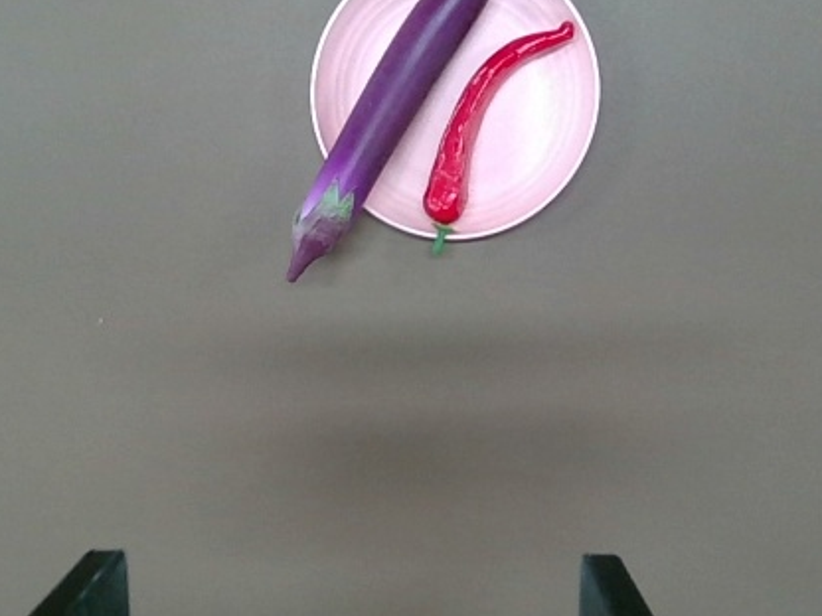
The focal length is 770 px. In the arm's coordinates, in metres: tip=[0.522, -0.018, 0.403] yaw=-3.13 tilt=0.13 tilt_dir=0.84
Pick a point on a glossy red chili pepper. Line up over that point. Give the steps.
Glossy red chili pepper: pixel (449, 174)
Spot straight below the gripper: (439, 265)
Gap right in the picture ≈ 0.009 m
Gap up in the picture ≈ 0.066 m
Picture right, in the arm's axes = (cos(yaw), sin(yaw)) = (cos(-3.13), sin(-3.13)) = (-1.000, -0.012)
Picture up, in the arm's axes = (-sin(yaw), cos(yaw)) = (0.012, -1.000)
Move = gap right × picture right + gap up × picture up = 0.009 × (-1.000, -0.012) + 0.066 × (0.012, -1.000) = (-0.008, -0.066) m
New position = tip + move = (0.522, -0.018) + (-0.008, -0.066) = (0.514, -0.084) m
Length of the move = √((-0.008)² + (-0.066)²) = 0.066 m
Lined up to begin with (within 0.02 m)? 0.066 ≥ 0.02, so no
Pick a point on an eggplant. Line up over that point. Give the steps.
Eggplant: pixel (441, 20)
Spot straight below the gripper: (439, 265)
Gap right in the picture ≈ 0.005 m
Gap up in the picture ≈ 0.166 m
Picture right, in the arm's axes = (cos(yaw), sin(yaw)) = (cos(-3.13), sin(-3.13)) = (-1.000, -0.012)
Picture up, in the arm's axes = (-sin(yaw), cos(yaw)) = (0.012, -1.000)
Move = gap right × picture right + gap up × picture up = 0.005 × (-1.000, -0.012) + 0.166 × (0.012, -1.000) = (-0.003, -0.166) m
New position = tip + move = (0.522, -0.018) + (-0.003, -0.166) = (0.519, -0.184) m
Length of the move = √((-0.003)² + (-0.166)²) = 0.166 m
Lined up to begin with (within 0.02 m)? 0.166 ≥ 0.02, so no
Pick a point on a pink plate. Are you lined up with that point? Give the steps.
Pink plate: pixel (542, 115)
Spot straight below the gripper: (439, 265)
Gap right in the picture ≈ 0.072 m
Gap up in the picture ≈ 0.104 m
Picture right, in the arm's axes = (cos(yaw), sin(yaw)) = (cos(-3.13), sin(-3.13)) = (-1.000, -0.012)
Picture up, in the arm's axes = (-sin(yaw), cos(yaw)) = (0.012, -1.000)
Move = gap right × picture right + gap up × picture up = 0.072 × (-1.000, -0.012) + 0.104 × (0.012, -1.000) = (-0.071, -0.105) m
New position = tip + move = (0.522, -0.018) + (-0.071, -0.105) = (0.451, -0.123) m
Length of the move = √((-0.071)² + (-0.105)²) = 0.127 m
Lined up (within 0.02 m)? 0.127 ≥ 0.02, so no
